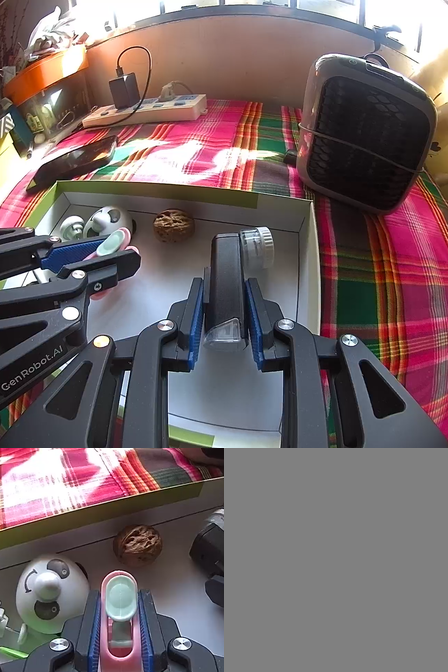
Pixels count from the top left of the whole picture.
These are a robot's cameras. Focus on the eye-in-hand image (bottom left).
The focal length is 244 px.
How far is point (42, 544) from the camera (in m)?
0.141
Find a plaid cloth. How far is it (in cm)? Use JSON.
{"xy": [55, 452], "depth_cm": 22.3}
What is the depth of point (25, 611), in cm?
11.4
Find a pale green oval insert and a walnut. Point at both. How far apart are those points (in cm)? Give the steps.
Pale green oval insert: pixel (118, 618), depth: about 10.0 cm
Walnut: pixel (137, 545), depth: about 13.6 cm
Offset in the image plane: about 3.2 cm
Depth offset = 13.6 - 10.0 = 3.6 cm
Total distance = sqrt(offset in the image plane^2 + depth offset^2) = sqrt(3.2^2 + 3.6^2) = 4.8 cm
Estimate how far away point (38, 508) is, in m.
0.178
